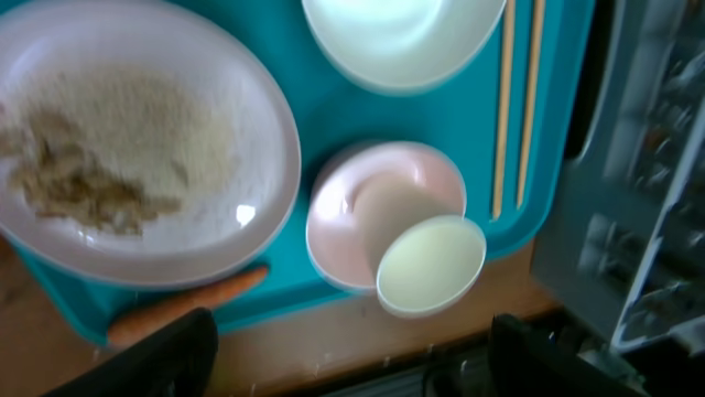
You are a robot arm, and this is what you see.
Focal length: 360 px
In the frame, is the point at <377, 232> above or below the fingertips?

Above

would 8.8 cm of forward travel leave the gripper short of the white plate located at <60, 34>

Yes

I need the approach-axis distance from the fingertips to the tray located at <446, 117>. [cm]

20.7

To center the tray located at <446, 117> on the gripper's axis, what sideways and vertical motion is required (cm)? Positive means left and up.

(-7.3, 0.7)

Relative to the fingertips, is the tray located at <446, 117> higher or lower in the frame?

Higher

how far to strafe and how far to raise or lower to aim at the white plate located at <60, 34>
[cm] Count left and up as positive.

(15.4, 6.8)

